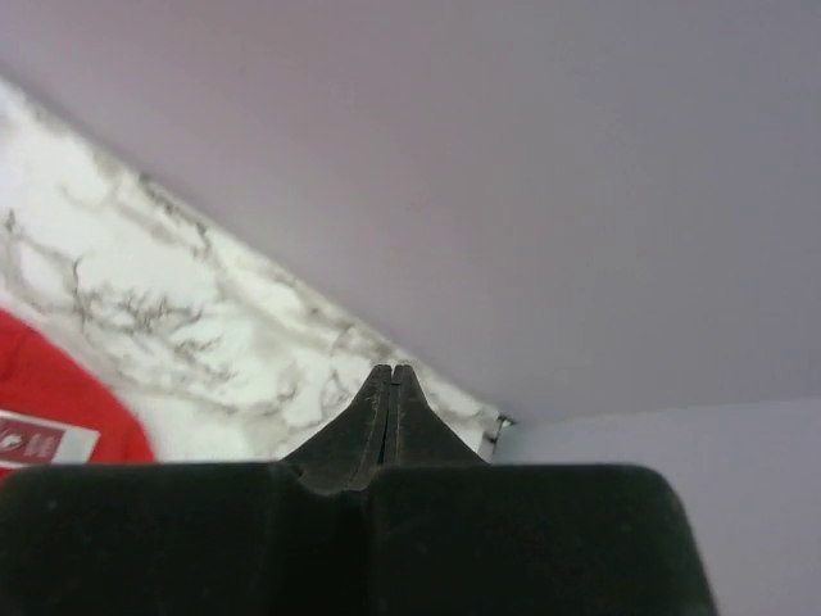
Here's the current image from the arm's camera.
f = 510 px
Where, left or right, would the white-and-maroon neck label at pixel (x=30, y=439) be in a left-right mirrored copy of the picture?
right
If an object at the centre and the red cloth at pixel (x=44, y=385) were listed from left to right, would the red cloth at pixel (x=44, y=385) be listed after or before the centre object?
before
